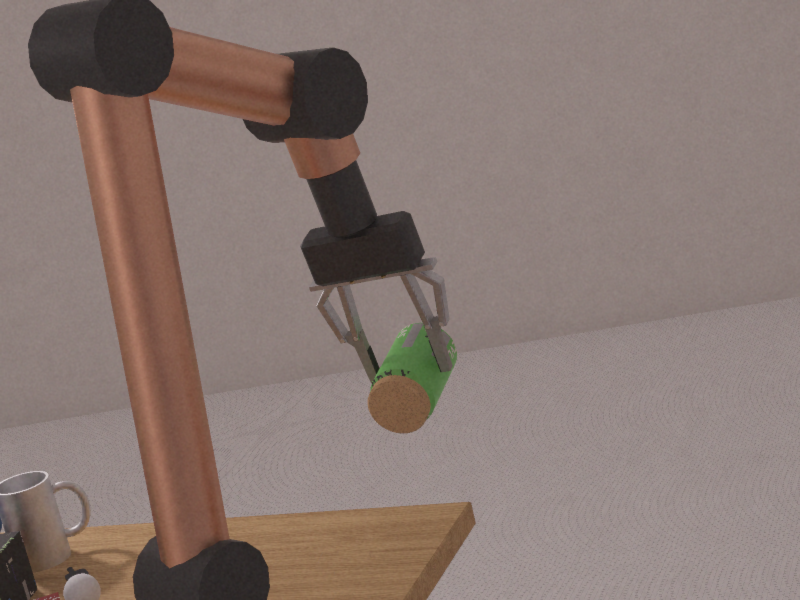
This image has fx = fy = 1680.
the jar @ (409, 381)/the mug @ (40, 517) farther from lens: the mug
estimated depth of pixel (212, 391): 553 cm
pixel (81, 359) distance to camera: 556 cm
camera-to-pixel (189, 598) distance: 144 cm
line length pixel (138, 25) to the jar @ (409, 381): 46 cm
pixel (171, 44) distance to camera: 140 cm
Euclidean distance pixel (212, 391) to the mug @ (40, 517): 357 cm
